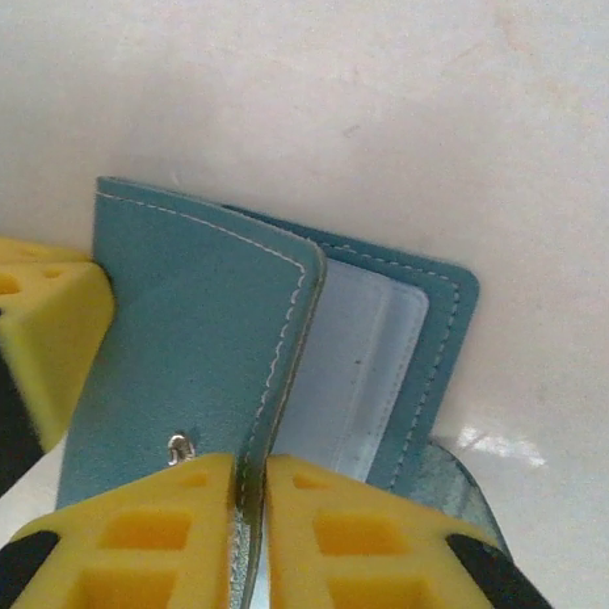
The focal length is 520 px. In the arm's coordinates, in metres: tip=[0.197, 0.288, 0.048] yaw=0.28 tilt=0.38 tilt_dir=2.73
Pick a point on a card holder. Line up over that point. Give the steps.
Card holder: at (206, 334)
Spot straight below the gripper: (273, 434)
Gap right in the image ≈ -0.016 m
Gap up in the image ≈ 0.020 m
Image right, in the arm's axes = (cos(yaw), sin(yaw)) = (cos(0.28), sin(0.28)) = (0.961, 0.276)
Image up, in the arm's axes = (-sin(yaw), cos(yaw)) = (-0.276, 0.961)
Move = gap right * image right + gap up * image up = -0.016 * (0.961, 0.276) + 0.020 * (-0.276, 0.961) = (-0.021, 0.015) m
Goal = tip + move = (0.197, 0.288) + (-0.021, 0.015) = (0.176, 0.303) m
Length of the move = sqrt((-0.021)^2 + 0.015^2) = 0.026 m
Lined up before the move (within 0.02 m)? 0.026 >= 0.02, so no
